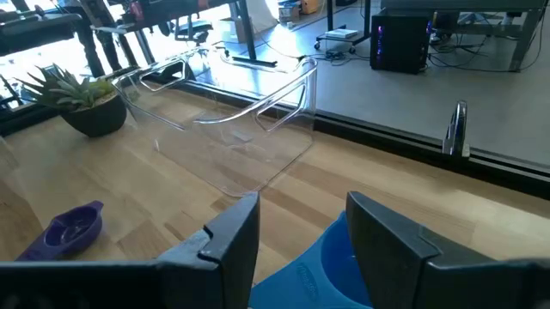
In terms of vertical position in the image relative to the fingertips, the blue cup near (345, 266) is further down.
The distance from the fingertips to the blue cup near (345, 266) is 140 millimeters.
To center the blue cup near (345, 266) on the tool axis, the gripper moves 41 millimeters to the right and 106 millimeters down.
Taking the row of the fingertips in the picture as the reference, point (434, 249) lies below it.
